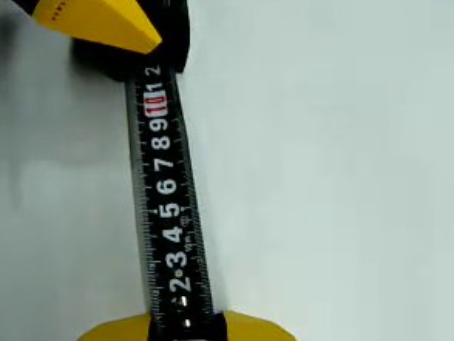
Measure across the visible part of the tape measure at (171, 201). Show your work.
True size ≈ 2.2 cm
Opposite edges: (137, 207), (194, 198)
Apparent size = √((194 - 137)² + (207 - 198)²) = 58 px
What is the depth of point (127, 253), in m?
0.14
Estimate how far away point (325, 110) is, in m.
0.16
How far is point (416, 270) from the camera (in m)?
0.12
